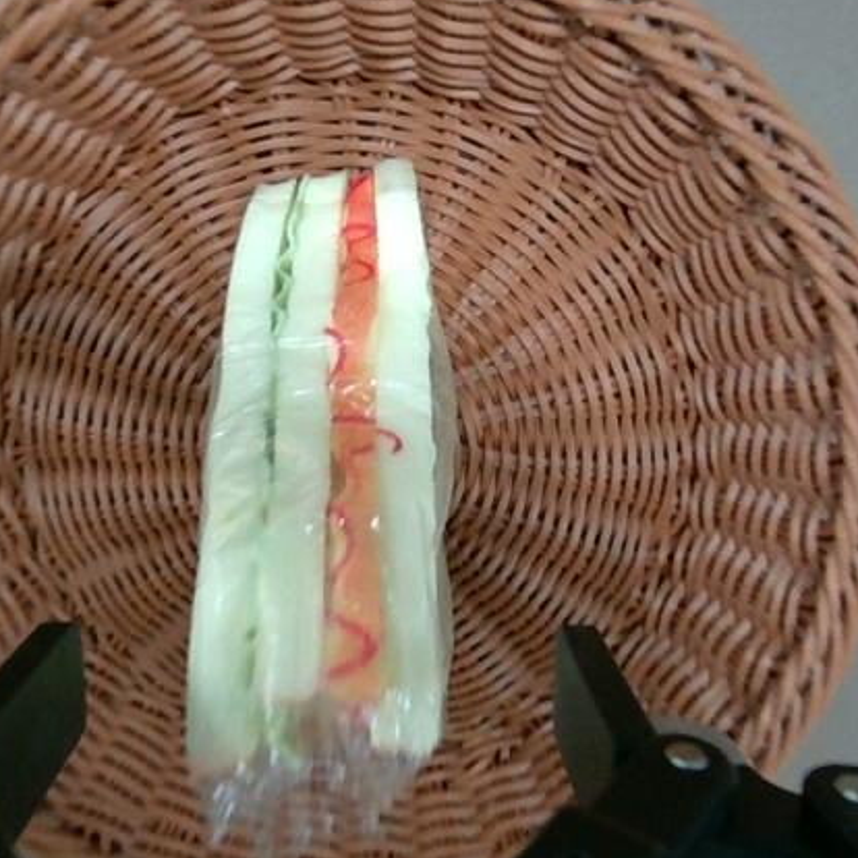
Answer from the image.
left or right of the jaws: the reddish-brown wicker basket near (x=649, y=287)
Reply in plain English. Aligning the TCP with the reddish-brown wicker basket near (x=649, y=287) requires a shift to the right.
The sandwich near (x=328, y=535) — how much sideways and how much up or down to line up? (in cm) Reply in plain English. Depth aside, aligning with the sandwich near (x=328, y=535) needs a move of 0.1 cm to the right and 2.3 cm up.
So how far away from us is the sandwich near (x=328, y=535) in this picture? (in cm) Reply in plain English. Relative to the camera, the sandwich near (x=328, y=535) sits at a depth of 15.8 cm.
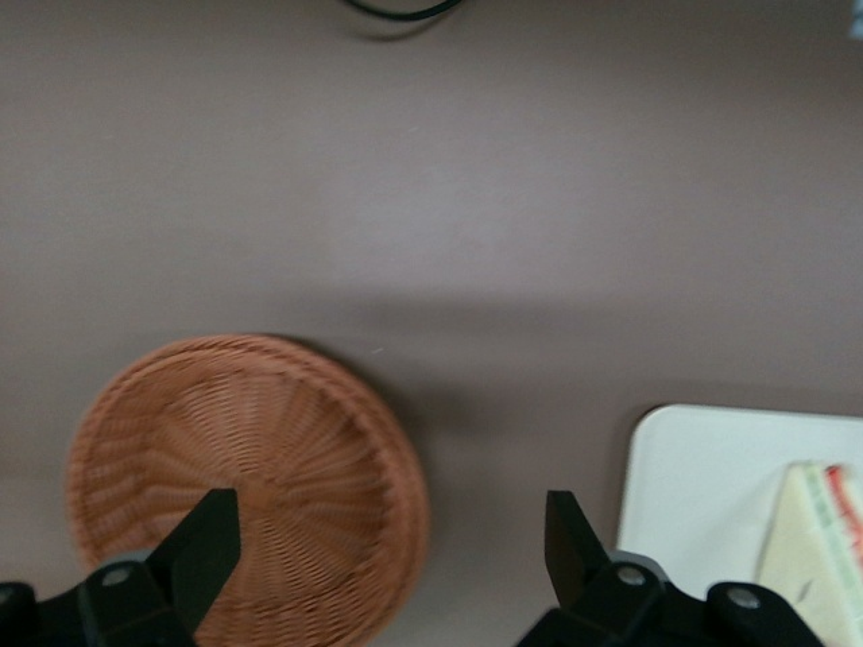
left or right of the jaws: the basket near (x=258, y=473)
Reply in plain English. Aligning the TCP with the basket near (x=258, y=473) requires a shift to the left.
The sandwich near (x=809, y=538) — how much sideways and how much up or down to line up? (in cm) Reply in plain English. Depth aside, aligning with the sandwich near (x=809, y=538) needs a move of 31.2 cm to the right and 15.4 cm down.
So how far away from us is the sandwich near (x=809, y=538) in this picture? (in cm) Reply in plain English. Relative to the camera, the sandwich near (x=809, y=538) sits at a depth of 41.5 cm.
